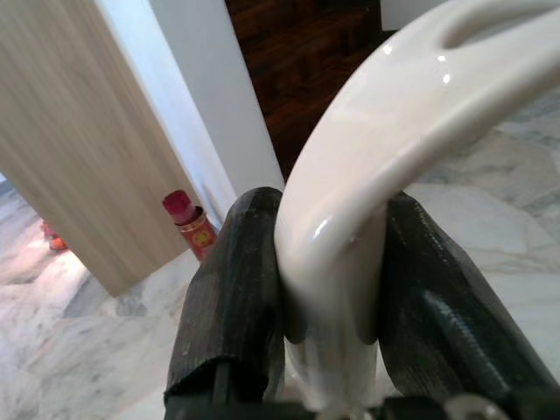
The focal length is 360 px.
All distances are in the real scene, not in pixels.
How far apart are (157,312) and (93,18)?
879mm

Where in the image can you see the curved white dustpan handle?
[386, 157]

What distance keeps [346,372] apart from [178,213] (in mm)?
1050

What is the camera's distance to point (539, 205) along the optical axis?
1034mm

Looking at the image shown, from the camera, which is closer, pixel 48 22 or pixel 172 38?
pixel 172 38

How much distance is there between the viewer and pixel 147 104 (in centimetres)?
107.6

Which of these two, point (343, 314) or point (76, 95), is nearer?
point (343, 314)

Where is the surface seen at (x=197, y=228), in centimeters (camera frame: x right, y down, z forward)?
(-26.0, 7.7, 110.6)

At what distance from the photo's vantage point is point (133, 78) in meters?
1.026

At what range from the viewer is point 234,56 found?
0.781 m

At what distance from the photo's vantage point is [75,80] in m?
0.962

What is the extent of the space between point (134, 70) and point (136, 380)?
2.809 feet

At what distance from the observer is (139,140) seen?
3.654 ft

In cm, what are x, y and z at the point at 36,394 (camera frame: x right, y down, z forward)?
(-71.9, 56.0, 104.1)

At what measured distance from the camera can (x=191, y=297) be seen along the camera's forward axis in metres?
0.058

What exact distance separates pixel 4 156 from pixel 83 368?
0.653 m

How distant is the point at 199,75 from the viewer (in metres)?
0.747

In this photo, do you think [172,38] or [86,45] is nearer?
[172,38]
